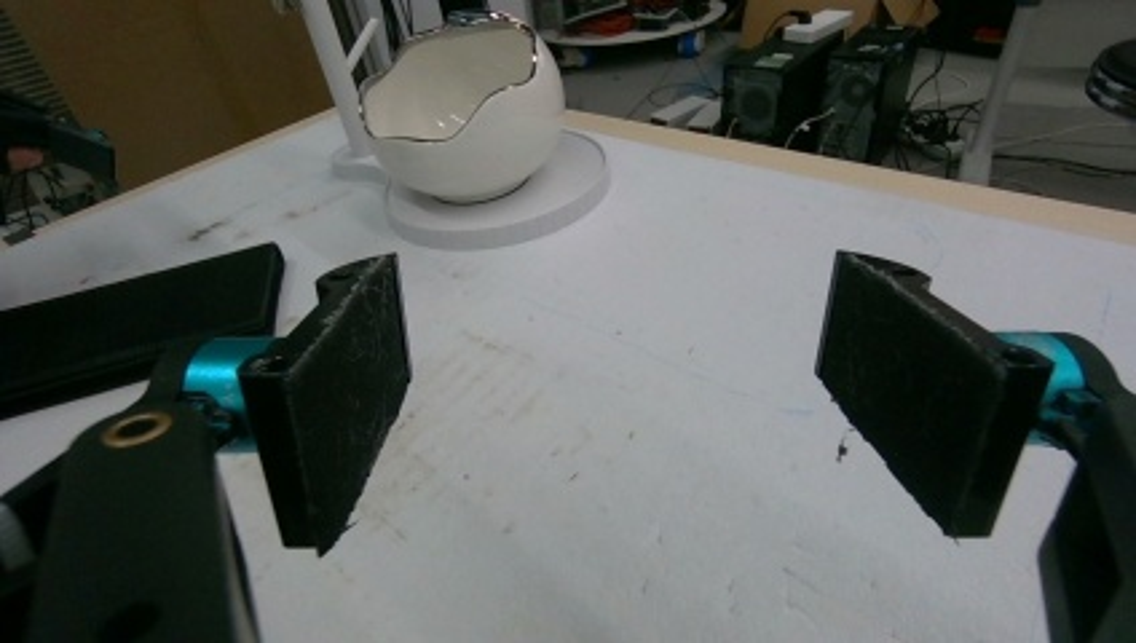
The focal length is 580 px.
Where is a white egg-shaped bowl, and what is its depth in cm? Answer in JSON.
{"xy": [451, 81], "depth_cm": 42.9}
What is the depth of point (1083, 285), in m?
0.281
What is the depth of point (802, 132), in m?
1.593
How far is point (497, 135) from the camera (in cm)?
35.2
